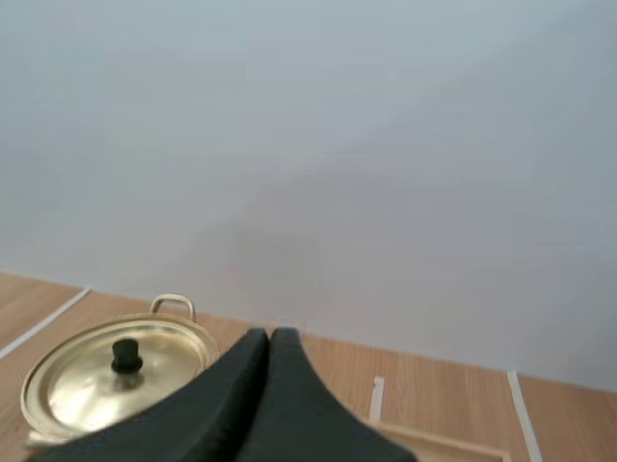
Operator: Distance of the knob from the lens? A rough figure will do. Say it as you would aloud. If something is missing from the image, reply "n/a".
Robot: thirty-nine centimetres
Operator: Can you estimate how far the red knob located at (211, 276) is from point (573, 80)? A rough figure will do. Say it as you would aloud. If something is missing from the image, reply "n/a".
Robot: n/a
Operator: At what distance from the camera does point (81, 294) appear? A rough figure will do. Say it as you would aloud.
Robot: sixty-four centimetres
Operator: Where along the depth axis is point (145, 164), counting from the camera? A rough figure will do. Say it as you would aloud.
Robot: fifty-four centimetres
